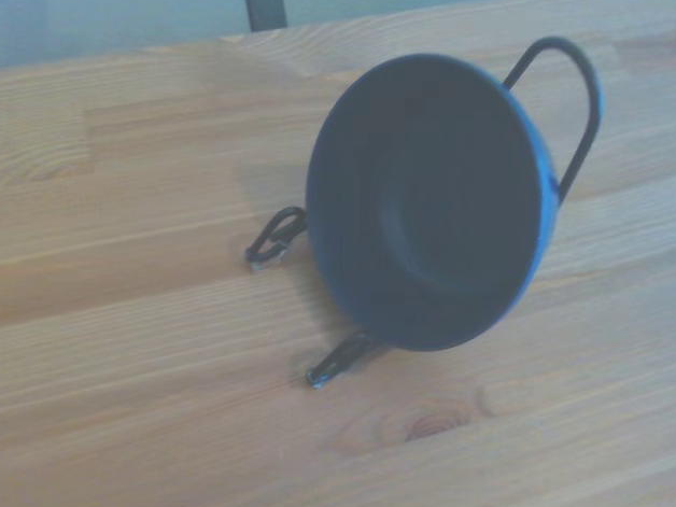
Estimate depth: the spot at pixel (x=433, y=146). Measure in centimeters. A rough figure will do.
33 cm.
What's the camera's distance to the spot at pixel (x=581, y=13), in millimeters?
471 mm.
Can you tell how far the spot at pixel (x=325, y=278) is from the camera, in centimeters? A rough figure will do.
33 cm.
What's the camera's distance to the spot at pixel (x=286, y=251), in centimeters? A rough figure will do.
36 cm.
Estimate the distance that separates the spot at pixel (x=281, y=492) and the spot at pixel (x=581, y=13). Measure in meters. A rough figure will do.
0.38 m.
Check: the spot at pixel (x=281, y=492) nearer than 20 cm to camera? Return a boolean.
False
